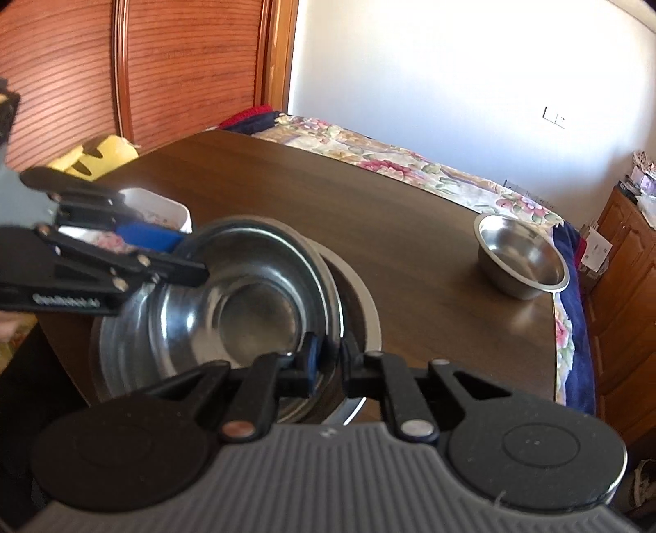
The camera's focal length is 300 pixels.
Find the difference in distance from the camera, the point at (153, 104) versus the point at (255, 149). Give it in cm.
About 31.4 cm

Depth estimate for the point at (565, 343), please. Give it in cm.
About 57.1 cm

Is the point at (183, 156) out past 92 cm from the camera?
Nope

